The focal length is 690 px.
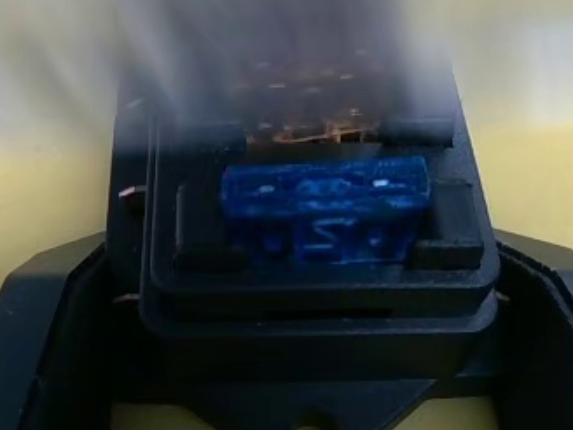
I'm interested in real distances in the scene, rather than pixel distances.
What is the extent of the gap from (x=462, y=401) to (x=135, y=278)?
0.150 ft

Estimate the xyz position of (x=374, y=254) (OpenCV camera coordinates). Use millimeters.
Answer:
(9, 4, 74)

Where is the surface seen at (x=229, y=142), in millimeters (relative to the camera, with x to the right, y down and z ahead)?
(-7, -9, 81)

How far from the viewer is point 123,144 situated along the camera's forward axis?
89mm

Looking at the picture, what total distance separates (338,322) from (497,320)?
21 mm

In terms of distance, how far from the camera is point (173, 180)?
7.7 centimetres

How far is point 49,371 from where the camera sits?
0.062 metres

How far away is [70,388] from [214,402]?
0.018m

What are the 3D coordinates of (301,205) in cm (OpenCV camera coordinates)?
(0.1, -0.1, 7.0)

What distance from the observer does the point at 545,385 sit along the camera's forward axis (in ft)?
0.246

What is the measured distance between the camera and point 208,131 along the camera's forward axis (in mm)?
83

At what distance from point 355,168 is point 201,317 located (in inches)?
0.88

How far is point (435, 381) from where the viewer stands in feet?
0.265

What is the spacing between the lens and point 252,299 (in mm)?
71

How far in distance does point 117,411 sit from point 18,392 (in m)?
0.030

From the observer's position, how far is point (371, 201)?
0.232 feet

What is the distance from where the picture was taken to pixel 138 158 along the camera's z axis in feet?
0.285

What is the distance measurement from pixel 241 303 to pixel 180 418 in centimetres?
2.6
